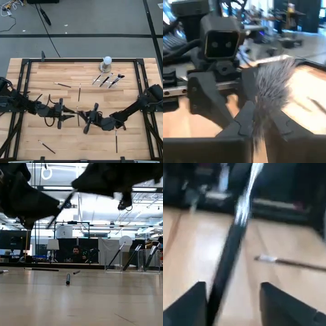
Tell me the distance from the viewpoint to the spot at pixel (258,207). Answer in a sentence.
The spot at pixel (258,207) is at a depth of 25 inches.

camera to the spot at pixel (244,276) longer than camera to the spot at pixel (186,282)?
yes

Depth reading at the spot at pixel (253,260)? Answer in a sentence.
The estimated depth of the spot at pixel (253,260) from the camera is 17 inches.

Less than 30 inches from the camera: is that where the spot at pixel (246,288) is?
yes

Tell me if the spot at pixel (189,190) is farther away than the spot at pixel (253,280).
yes

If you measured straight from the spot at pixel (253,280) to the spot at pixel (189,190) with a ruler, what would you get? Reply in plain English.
Straight-line distance, the spot at pixel (253,280) to the spot at pixel (189,190): 13 inches.

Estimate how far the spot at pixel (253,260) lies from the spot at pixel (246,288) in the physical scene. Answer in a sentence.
The straight-line distance between the spot at pixel (246,288) and the spot at pixel (253,260) is 3 inches.

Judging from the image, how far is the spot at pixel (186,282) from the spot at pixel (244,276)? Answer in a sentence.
Measured point to point, the spot at pixel (186,282) and the spot at pixel (244,276) are 4 inches apart.

